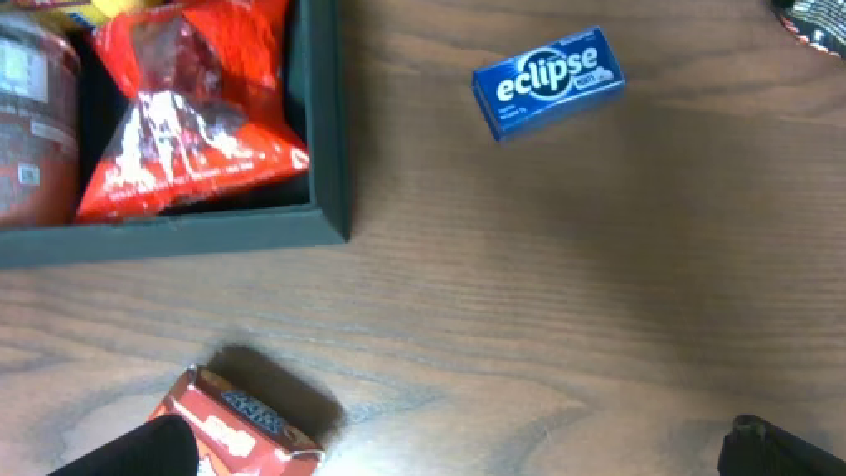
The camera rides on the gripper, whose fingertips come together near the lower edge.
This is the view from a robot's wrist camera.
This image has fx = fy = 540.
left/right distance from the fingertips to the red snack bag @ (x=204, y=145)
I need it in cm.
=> 11.1 cm left.
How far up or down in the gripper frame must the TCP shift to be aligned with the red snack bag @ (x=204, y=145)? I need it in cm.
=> 2.0 cm up.
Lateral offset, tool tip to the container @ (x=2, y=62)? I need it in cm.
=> 19.7 cm left.
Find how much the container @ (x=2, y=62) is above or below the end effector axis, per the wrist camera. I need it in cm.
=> 5.4 cm up.
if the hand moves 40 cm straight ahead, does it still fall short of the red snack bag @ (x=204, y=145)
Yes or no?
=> No.
